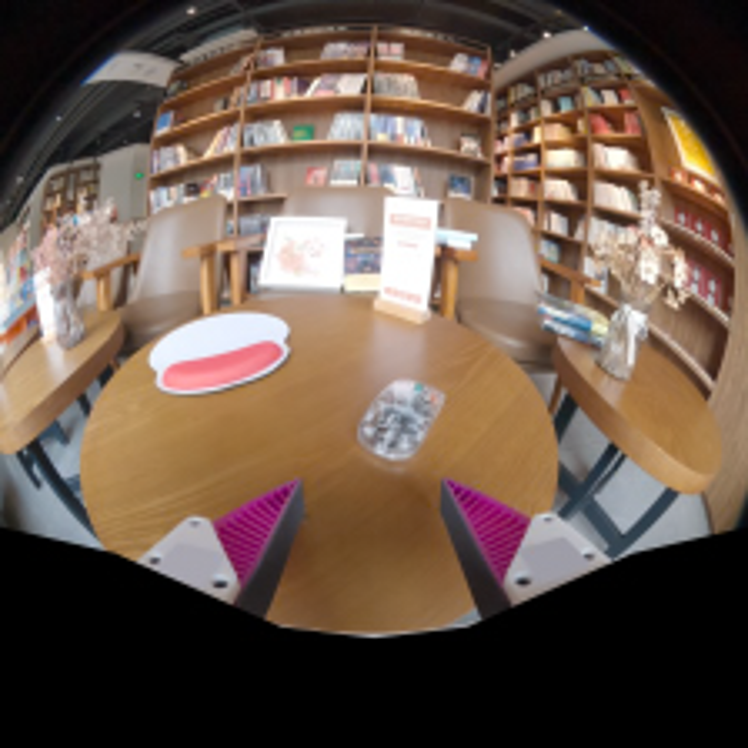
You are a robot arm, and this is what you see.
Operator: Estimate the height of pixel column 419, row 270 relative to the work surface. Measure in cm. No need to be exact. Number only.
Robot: 9
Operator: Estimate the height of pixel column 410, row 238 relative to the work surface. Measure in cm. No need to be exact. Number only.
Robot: 15
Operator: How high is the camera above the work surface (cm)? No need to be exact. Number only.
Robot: 19
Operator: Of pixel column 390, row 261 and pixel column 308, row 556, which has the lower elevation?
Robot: pixel column 308, row 556
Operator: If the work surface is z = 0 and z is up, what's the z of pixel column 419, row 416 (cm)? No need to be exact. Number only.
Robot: 2
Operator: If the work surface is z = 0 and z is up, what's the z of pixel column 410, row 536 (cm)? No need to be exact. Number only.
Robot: 0
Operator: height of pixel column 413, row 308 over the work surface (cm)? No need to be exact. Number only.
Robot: 2
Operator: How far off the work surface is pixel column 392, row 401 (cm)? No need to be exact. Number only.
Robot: 2
